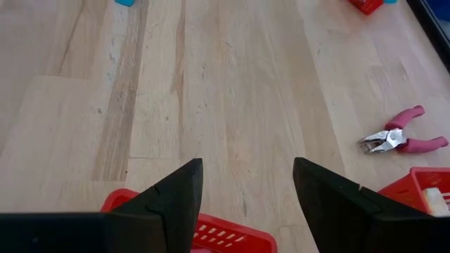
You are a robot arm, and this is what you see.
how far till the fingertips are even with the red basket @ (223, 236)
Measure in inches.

1.1 in

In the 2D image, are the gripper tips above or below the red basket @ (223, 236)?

above

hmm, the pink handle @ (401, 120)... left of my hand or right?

right

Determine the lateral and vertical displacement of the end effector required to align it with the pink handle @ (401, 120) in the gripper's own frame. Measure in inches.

8.7 in to the right, then 1.6 in down

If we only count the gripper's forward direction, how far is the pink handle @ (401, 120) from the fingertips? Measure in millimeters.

189 mm

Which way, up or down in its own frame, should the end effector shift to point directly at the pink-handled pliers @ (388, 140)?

down

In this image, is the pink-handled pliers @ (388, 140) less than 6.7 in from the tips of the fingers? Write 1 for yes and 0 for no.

0

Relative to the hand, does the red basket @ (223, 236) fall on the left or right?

left

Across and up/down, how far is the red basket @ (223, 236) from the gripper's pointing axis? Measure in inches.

0.5 in to the left, then 2.8 in down

